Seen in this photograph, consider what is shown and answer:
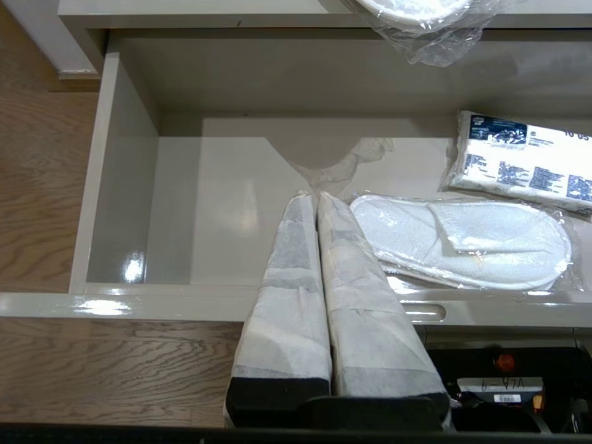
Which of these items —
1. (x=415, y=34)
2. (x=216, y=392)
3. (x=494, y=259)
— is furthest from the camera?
(x=216, y=392)

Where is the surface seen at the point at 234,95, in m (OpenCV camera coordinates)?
(-0.082, -0.166, 0.529)

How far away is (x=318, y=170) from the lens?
560 millimetres

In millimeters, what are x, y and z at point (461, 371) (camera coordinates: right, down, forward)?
(251, 229, 618)

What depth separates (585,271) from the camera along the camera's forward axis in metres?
0.525

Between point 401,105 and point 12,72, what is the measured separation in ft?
3.528

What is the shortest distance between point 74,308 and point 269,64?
326 mm

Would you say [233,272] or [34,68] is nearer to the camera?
[233,272]

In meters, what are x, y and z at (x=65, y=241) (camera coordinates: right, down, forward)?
(-0.548, 0.046, 0.922)

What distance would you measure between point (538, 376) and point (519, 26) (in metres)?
0.501

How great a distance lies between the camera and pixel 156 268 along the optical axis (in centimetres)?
50.5

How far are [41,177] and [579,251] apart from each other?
1.102 metres

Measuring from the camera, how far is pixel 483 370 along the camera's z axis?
2.026ft

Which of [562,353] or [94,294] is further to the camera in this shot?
[562,353]

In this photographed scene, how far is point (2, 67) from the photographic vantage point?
106.3 centimetres

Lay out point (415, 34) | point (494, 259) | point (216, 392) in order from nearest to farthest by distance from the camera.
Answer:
point (415, 34)
point (494, 259)
point (216, 392)

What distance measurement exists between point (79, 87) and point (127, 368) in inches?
28.63

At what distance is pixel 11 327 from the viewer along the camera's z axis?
86.3 centimetres

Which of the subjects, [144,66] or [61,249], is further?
[61,249]

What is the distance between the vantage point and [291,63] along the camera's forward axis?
1.507 ft

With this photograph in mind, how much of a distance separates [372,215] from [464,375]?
312 mm

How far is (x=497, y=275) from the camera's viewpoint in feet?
1.557

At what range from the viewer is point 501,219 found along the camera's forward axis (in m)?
0.496
